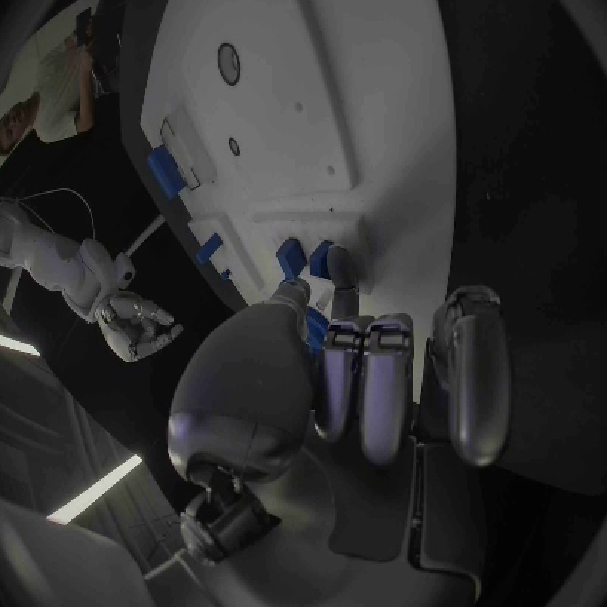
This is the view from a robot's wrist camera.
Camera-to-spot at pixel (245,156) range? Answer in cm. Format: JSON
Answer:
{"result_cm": 13.0}
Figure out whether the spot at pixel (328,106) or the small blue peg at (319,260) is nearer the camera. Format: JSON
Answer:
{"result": "spot at pixel (328,106)"}
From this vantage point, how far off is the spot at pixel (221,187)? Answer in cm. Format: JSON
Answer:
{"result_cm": 19.4}
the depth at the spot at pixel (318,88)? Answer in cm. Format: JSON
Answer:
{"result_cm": 7.1}
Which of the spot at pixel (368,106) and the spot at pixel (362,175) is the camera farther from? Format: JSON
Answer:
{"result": "spot at pixel (362,175)"}
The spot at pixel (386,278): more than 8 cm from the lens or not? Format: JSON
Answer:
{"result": true}
